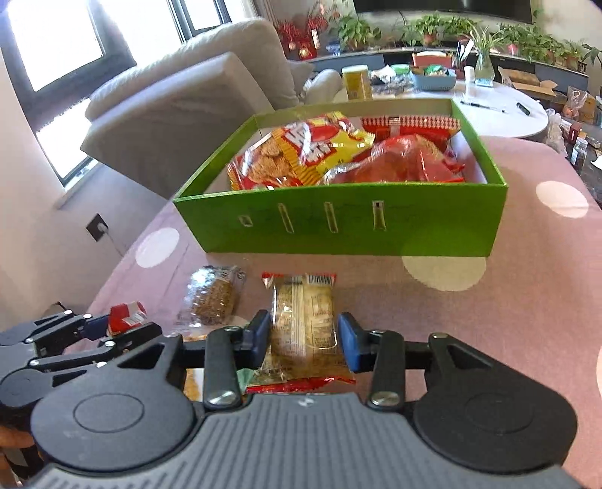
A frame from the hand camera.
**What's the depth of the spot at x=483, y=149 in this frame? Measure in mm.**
183 millimeters from the camera.

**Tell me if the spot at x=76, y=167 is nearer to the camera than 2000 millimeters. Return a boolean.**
true

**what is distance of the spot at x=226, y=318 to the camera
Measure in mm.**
Looks like 207 millimeters.

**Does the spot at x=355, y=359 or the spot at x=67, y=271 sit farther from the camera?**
The spot at x=67, y=271, it's more distant.

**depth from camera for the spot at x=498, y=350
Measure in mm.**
The camera is 140 millimeters from the spot at x=498, y=350.

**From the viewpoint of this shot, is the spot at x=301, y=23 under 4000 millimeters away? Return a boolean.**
true

